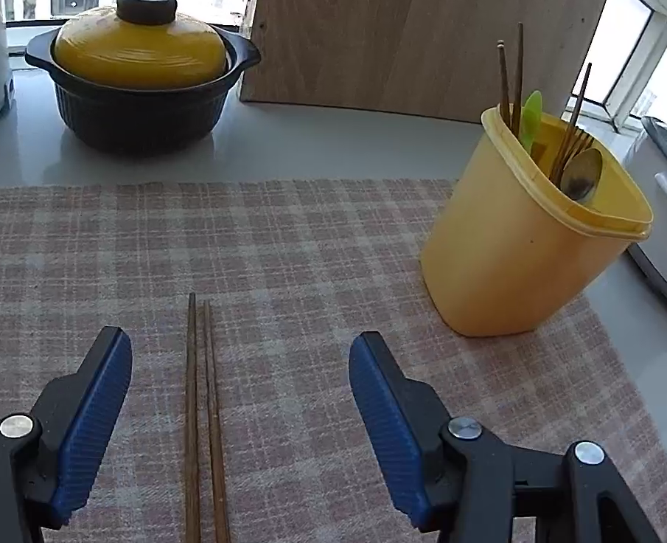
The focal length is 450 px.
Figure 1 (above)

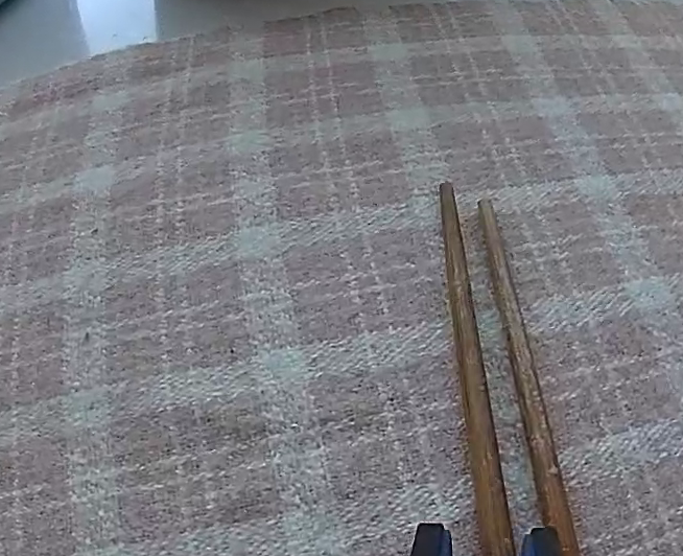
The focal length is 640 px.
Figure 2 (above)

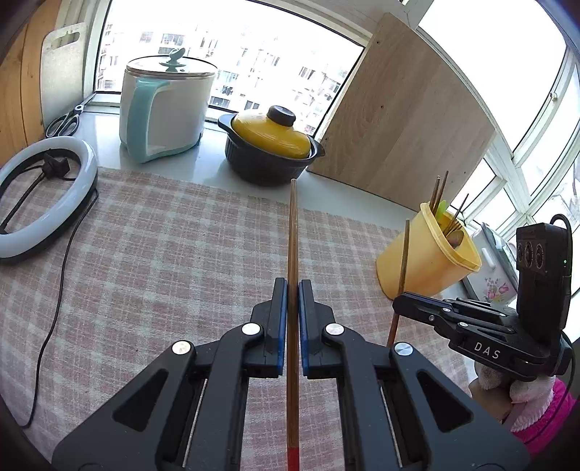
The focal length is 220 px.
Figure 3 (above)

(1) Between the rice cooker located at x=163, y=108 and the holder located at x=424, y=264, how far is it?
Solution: 42.3 cm.
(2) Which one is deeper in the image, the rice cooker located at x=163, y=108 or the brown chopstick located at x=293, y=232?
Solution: The rice cooker.
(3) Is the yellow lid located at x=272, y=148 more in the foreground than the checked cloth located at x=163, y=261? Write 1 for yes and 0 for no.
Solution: 0
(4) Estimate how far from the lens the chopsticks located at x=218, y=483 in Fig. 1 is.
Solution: 21.2 cm.
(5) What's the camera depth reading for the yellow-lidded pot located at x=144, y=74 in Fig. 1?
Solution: 27.9 cm.
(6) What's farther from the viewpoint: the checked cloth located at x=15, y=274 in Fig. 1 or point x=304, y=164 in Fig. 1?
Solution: Point x=304, y=164 in Fig. 1.
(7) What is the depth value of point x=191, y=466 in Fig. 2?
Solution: 13.4 cm.
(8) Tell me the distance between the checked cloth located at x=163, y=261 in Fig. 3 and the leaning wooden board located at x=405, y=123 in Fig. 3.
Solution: 53.4 cm.
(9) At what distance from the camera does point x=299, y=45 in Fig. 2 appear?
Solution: 22.2 cm.
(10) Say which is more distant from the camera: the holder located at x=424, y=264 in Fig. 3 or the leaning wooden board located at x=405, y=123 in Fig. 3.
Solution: The leaning wooden board.
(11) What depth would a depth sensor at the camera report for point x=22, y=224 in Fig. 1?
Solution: 25.6 cm.
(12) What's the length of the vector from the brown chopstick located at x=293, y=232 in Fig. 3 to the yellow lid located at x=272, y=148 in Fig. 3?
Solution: 21.5 cm.
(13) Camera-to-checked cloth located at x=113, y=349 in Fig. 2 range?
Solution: 15.2 cm.
